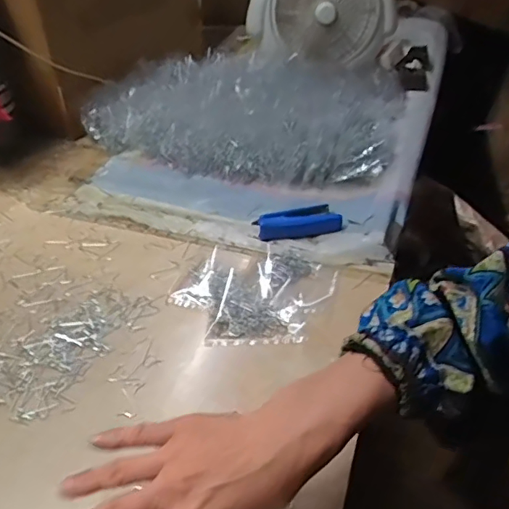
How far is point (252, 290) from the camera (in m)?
0.545
